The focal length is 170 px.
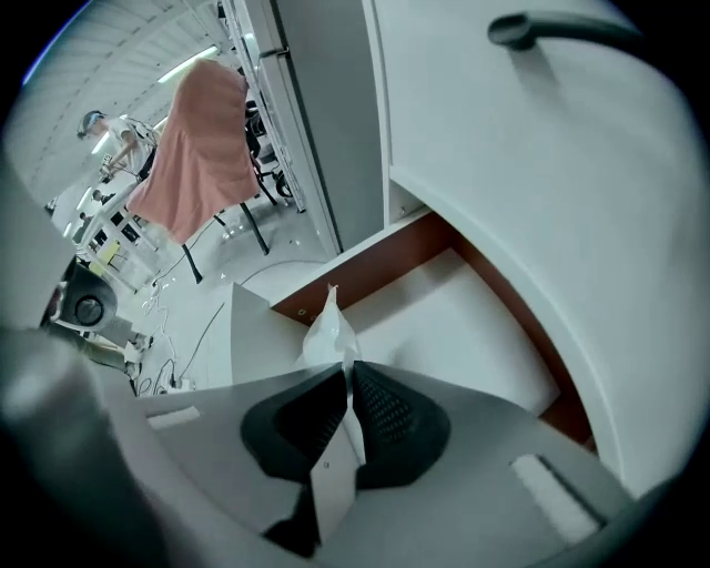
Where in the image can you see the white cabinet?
(534, 166)

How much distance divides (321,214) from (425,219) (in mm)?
399

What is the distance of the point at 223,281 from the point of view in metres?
0.786

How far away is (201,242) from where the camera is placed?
1094mm

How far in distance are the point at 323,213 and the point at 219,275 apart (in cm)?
78.3

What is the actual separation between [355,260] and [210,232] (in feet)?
5.384

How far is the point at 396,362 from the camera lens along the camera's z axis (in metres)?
0.207

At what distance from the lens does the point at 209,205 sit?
581 millimetres

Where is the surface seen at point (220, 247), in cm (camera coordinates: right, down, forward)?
(-94.9, -22.6, 98.4)

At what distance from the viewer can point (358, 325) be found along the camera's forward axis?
0.801 feet

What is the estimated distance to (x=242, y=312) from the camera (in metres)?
0.160

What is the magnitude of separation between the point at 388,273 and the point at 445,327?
11.2 cm

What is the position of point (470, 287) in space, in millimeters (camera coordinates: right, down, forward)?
(178, 12, 226)

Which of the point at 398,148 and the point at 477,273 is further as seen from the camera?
the point at 477,273

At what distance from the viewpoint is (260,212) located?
1.164 meters

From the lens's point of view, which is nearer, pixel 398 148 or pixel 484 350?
pixel 398 148

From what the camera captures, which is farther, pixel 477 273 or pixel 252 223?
pixel 252 223

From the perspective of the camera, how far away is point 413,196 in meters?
0.166
